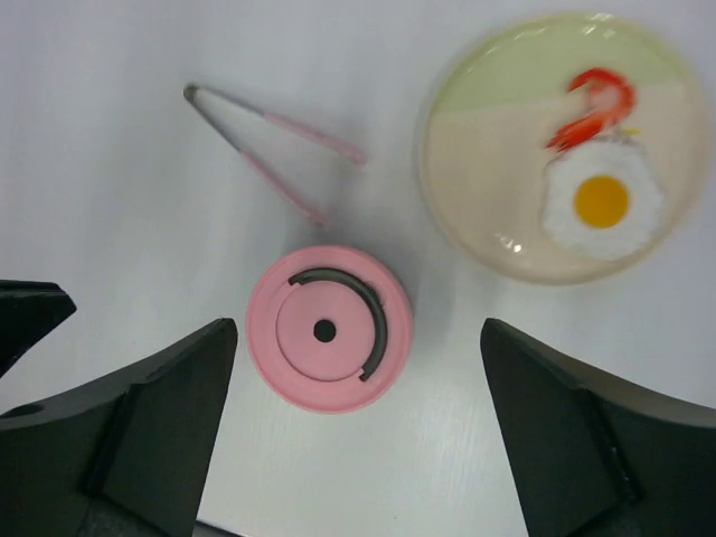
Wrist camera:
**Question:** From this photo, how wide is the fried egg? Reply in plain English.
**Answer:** Roughly 8.3 centimeters.

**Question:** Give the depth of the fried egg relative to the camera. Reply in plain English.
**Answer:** Around 32.8 centimeters.

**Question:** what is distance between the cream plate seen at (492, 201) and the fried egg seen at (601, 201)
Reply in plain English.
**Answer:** Estimated: 7.9 centimeters.

